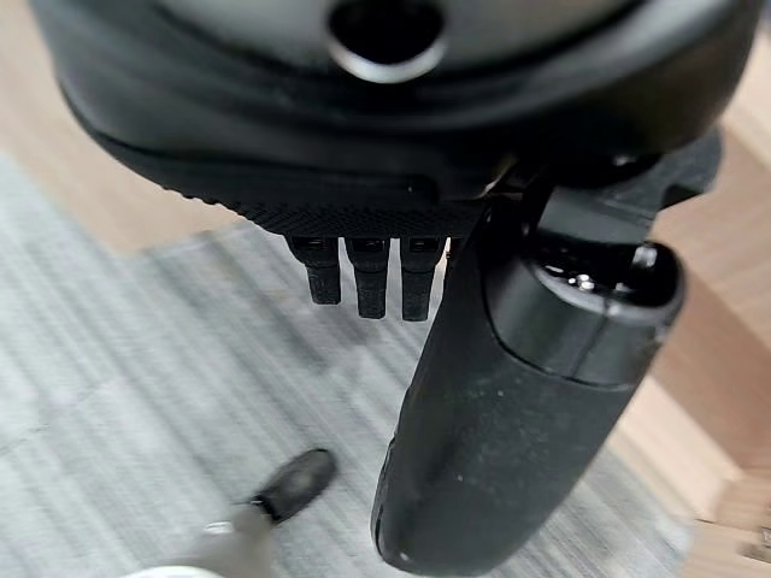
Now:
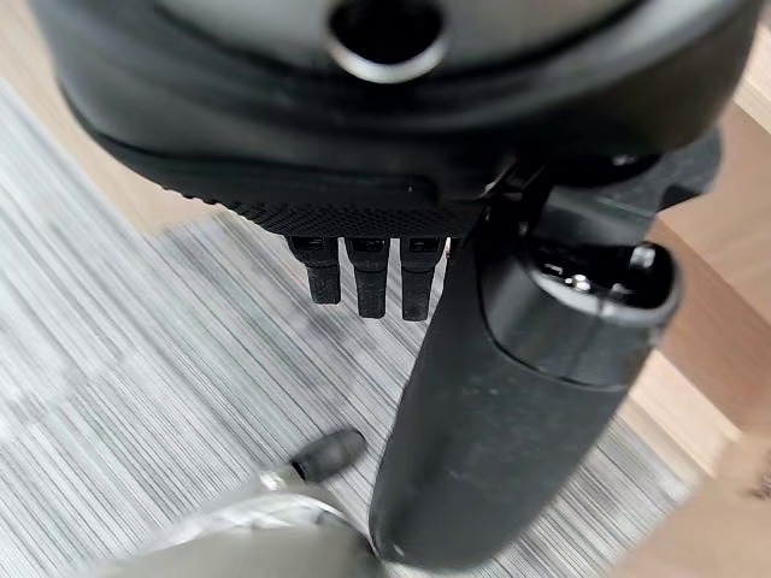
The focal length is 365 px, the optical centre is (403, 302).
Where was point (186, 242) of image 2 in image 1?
[167, 264]
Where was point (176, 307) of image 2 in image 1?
[152, 333]
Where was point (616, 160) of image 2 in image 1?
on the gripper
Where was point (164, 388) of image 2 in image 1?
[136, 419]
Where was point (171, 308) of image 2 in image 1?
[147, 334]
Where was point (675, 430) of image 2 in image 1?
[673, 472]
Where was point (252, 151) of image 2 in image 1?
on the gripper
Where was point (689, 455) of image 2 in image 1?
[687, 499]
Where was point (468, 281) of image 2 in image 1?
on the gripper
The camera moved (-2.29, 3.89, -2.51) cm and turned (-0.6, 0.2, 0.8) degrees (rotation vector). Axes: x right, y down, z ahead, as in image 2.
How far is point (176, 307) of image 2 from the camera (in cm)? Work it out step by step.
Match in image 1: (152, 333)
Lens distortion: small
Corrected for the turn = (152, 333) rotated by (0.6, -0.2, -0.8) degrees = (151, 333)
Shift in y = 333 − 307 = 26 px
Pixels from centre = 333 − 302 = 31 px
Depth = (focal length × move down − pixels from centre × move ahead) / shift = (365 × 3.89 − 31 × (-2.51)) / 26 = (1419.85 − (-77.81)) / 26 = 1497.66 / 26 = 57.6 cm
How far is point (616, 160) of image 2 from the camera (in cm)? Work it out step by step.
Match in image 1: it moves with the camera, so can't triangulate
Depth by eye ≈ 5.2 cm
